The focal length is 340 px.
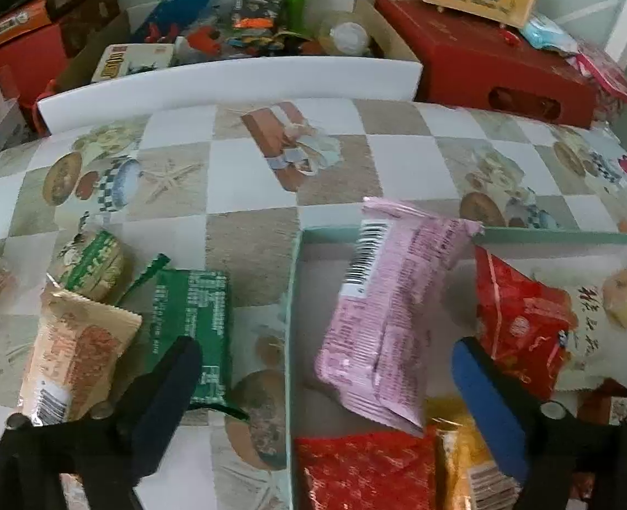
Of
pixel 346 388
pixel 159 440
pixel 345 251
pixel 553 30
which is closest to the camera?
pixel 159 440

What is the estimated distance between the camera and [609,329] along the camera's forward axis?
0.16 m

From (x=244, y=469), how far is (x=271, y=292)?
100mm

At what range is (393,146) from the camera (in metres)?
0.26

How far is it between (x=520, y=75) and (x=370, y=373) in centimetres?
43.9

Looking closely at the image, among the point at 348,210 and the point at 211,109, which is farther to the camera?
the point at 211,109

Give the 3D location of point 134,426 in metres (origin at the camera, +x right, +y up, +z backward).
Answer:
(-0.040, -0.039, -0.062)

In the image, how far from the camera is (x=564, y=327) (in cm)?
13.1

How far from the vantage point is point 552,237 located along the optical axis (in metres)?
0.20

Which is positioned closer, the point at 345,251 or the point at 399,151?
the point at 345,251

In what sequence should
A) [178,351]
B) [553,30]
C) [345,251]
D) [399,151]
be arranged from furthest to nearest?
1. [553,30]
2. [399,151]
3. [345,251]
4. [178,351]

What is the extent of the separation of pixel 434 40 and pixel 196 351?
401 millimetres

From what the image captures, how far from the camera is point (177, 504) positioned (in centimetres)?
12.6

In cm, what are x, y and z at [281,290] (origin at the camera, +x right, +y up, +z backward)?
(-1.9, -2.0, -19.5)

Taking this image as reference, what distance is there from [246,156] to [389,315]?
167mm

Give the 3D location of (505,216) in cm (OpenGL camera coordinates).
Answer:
(14.9, 2.9, -23.4)

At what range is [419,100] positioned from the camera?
368 mm

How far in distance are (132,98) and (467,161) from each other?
311mm

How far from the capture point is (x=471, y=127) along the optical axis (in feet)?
0.92

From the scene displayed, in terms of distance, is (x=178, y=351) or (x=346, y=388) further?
(x=346, y=388)

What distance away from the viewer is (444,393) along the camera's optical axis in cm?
16.2

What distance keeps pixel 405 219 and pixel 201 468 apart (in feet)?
0.52

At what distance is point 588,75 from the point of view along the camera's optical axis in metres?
0.38
